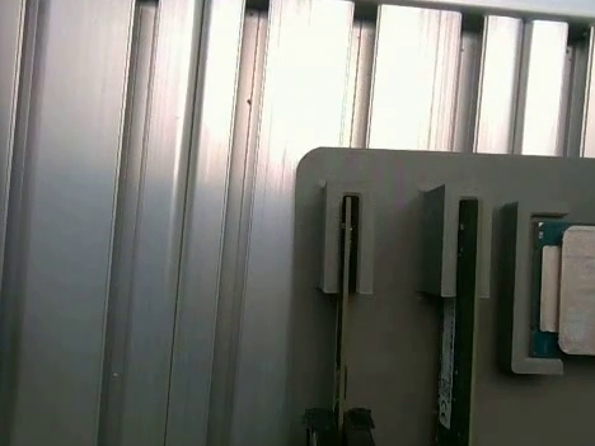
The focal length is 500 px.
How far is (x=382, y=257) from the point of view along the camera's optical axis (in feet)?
0.58

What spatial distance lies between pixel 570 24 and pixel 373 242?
11.7 centimetres

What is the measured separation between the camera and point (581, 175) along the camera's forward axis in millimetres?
182

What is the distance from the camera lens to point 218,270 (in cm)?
18.1

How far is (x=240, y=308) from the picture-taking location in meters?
0.18

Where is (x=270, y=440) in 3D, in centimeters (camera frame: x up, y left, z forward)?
(-7.9, 1.0, 17.6)

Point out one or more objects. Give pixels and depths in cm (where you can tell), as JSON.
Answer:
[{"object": "ram", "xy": [345, 314]}, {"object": "slotted holder", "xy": [397, 181], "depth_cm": 18.0}]

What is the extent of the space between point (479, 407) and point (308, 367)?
0.06 m

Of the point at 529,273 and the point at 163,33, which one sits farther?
the point at 163,33

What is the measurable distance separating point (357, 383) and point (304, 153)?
0.279 ft

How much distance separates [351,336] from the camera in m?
0.18

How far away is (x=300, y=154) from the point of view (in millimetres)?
185

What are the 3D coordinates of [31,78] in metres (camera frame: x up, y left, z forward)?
(0.054, 0.099, 0.187)

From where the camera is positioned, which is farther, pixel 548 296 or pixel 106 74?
pixel 106 74

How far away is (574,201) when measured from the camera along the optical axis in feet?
0.59

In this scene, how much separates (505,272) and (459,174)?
0.04 metres

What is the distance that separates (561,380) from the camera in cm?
17.5
